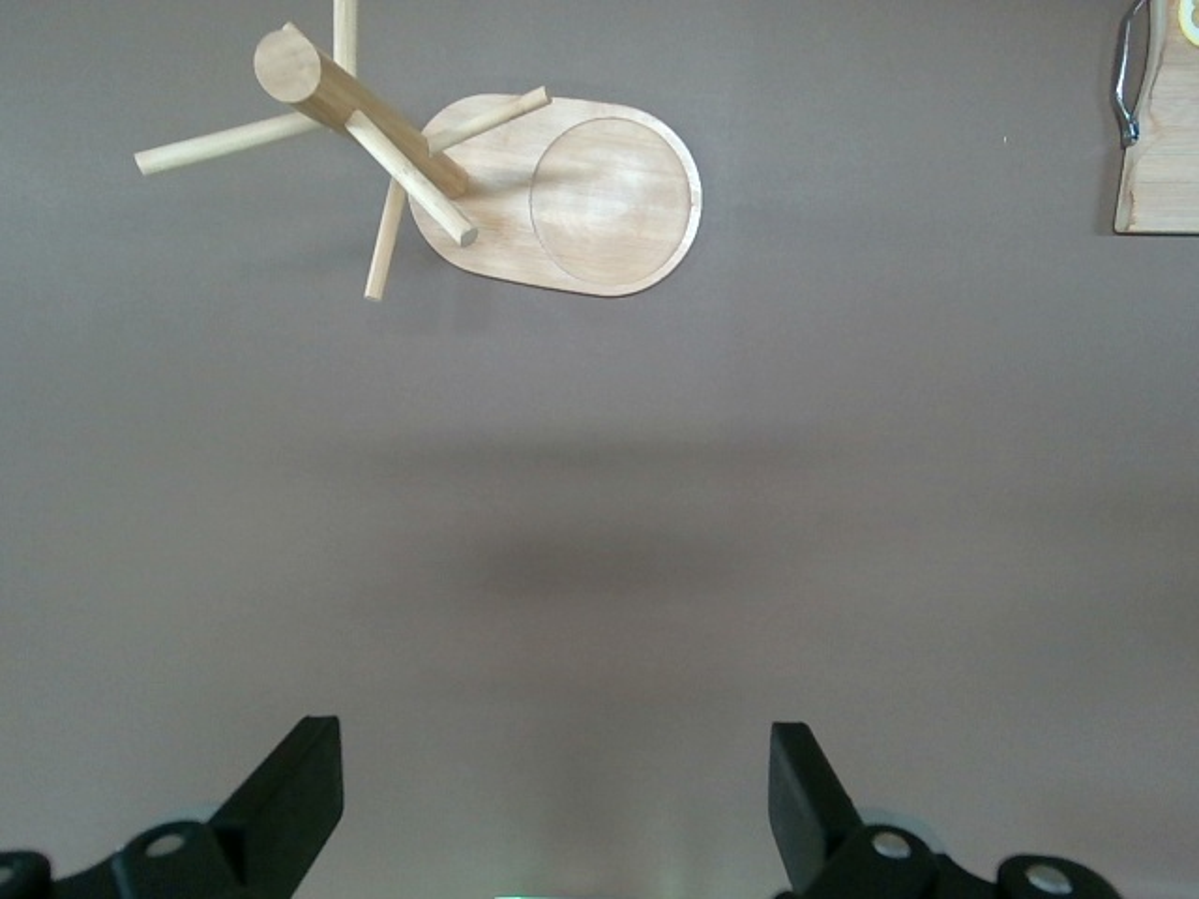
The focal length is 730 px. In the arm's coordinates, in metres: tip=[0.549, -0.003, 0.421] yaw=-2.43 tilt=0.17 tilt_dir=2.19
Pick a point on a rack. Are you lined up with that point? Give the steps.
Rack: pixel (564, 199)
Spot straight below the gripper: (599, 401)
Offset right in the picture ≈ -0.021 m
Offset up in the picture ≈ 0.152 m
Picture right, in the arm's axes = (cos(yaw), sin(yaw)) = (cos(-2.43), sin(-2.43)) = (-0.757, -0.653)
Picture up, in the arm's axes = (-sin(yaw), cos(yaw)) = (0.653, -0.757)
Move = offset right · picture right + offset up · picture up = -0.021 · (-0.757, -0.653) + 0.152 · (0.653, -0.757) = (0.115, -0.101) m
Target = tip + move = (0.549, -0.003) + (0.115, -0.101) = (0.664, -0.104) m
Distance to move = √(0.115² + (-0.101)²) = 0.153 m
Lined up (within 0.02 m)? 0.153 ≥ 0.02, so no
